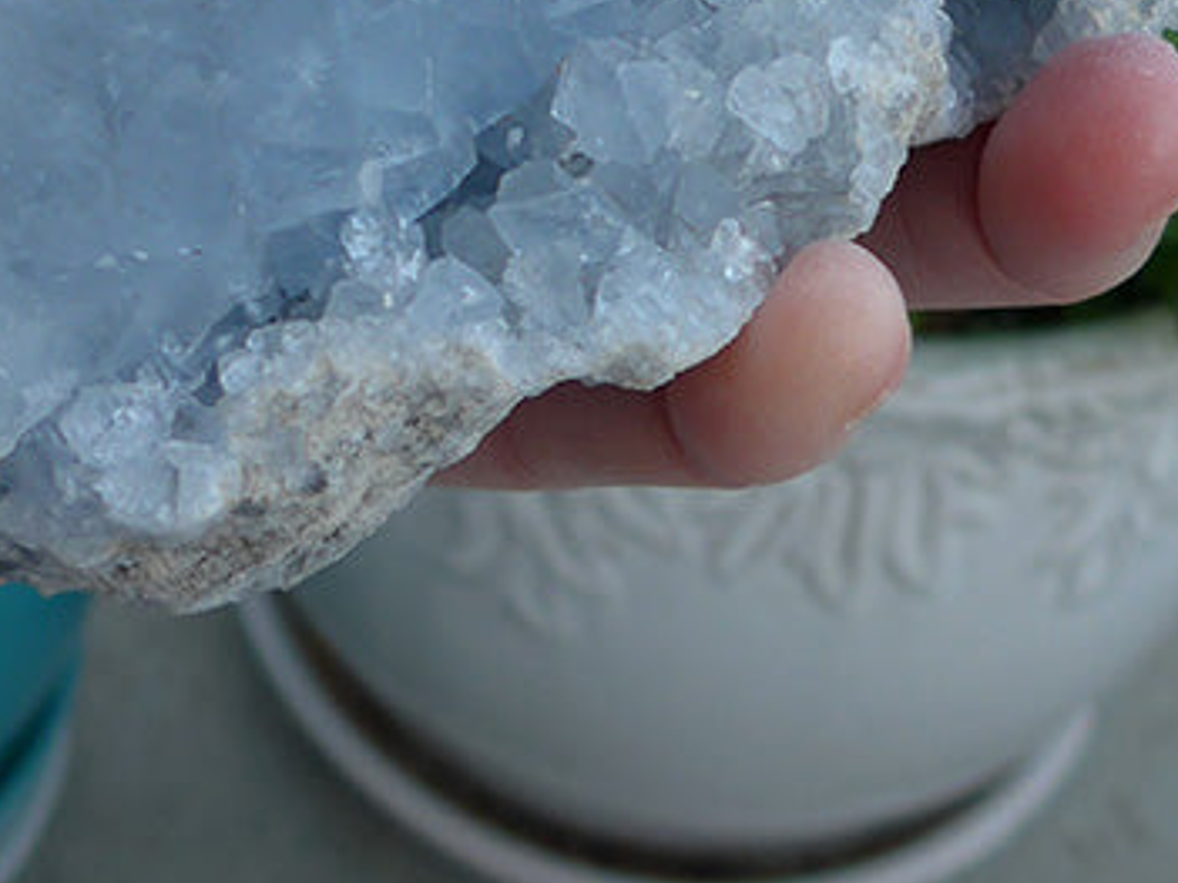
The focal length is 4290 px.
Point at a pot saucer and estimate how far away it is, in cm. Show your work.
Position in the image: (632, 871)
Endpoints: (283, 710), (995, 851)
Size in the image = √((995 - 283)² + (851 - 710)²) = 726 px
True size ≈ 20.3 cm
Depth = focal length · true size / size in the image = 4290 · 20.3 / 726 = 120.0 cm
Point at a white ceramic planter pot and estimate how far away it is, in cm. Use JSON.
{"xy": [820, 606], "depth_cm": 110.0}
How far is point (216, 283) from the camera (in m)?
0.805
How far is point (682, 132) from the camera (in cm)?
81.6
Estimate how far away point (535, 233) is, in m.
0.809
